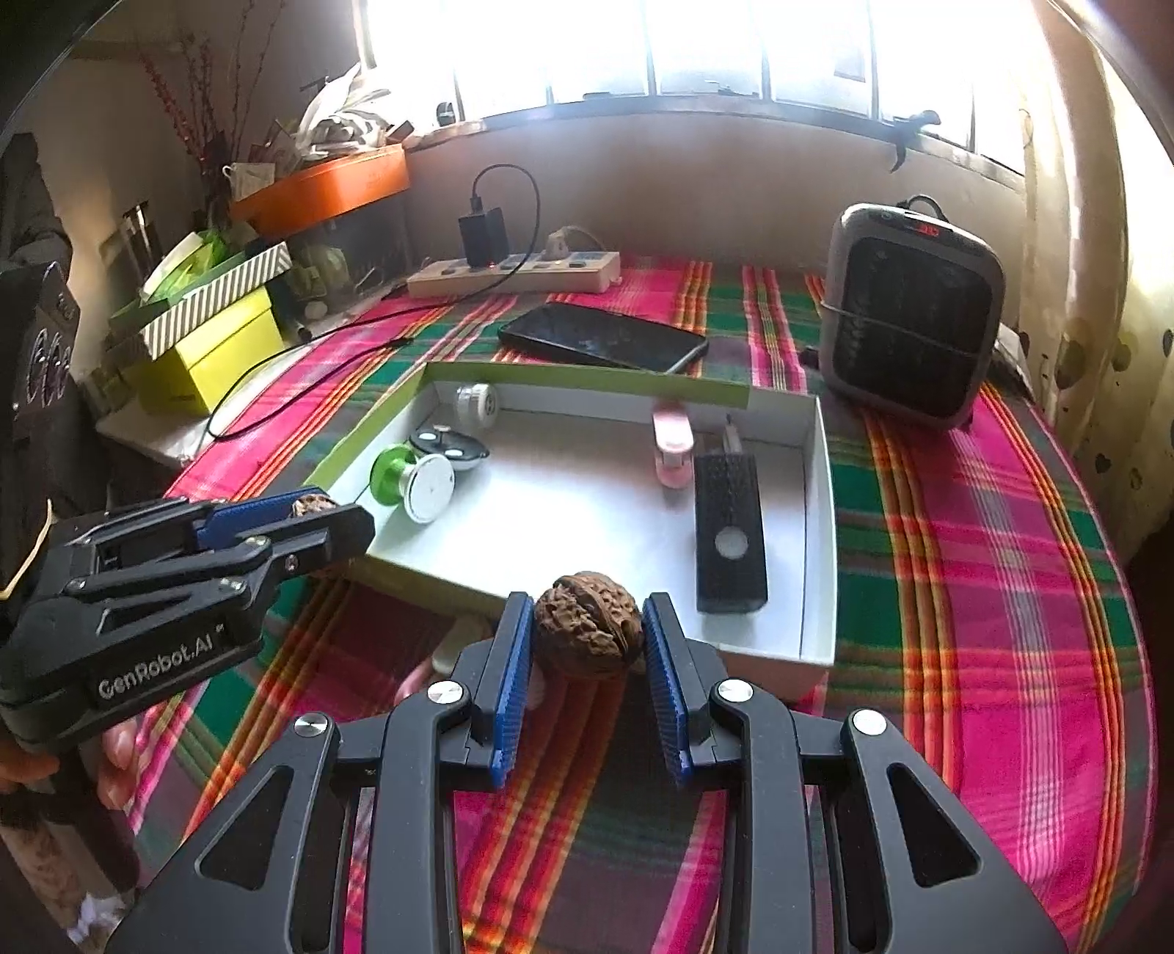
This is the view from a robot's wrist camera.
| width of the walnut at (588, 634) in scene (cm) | 2.7 |
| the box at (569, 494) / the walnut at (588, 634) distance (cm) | 12.6 |
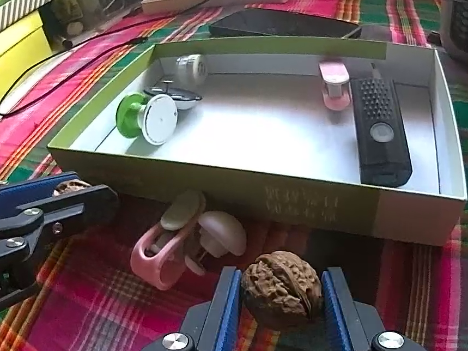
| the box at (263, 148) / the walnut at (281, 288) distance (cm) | 11.8 |
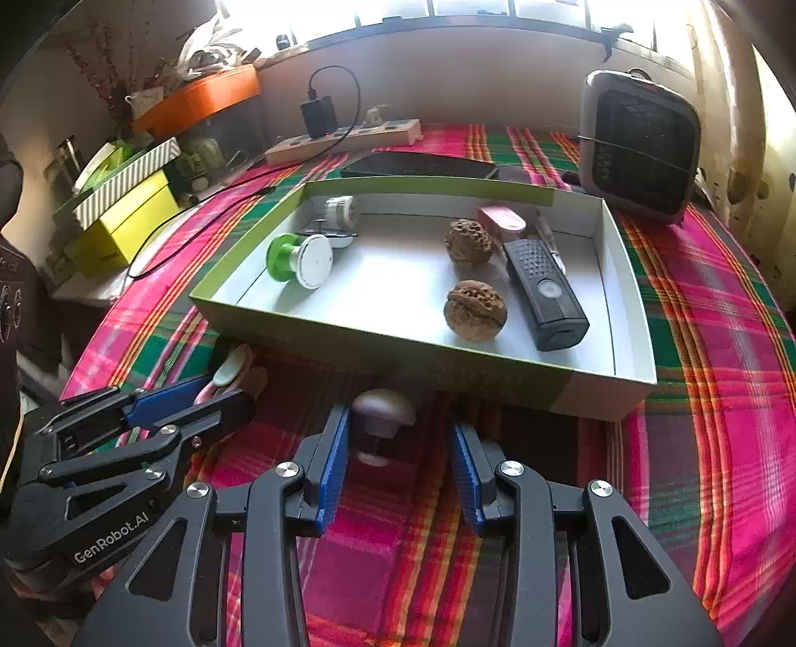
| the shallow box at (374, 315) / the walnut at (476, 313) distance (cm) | 6.2 |
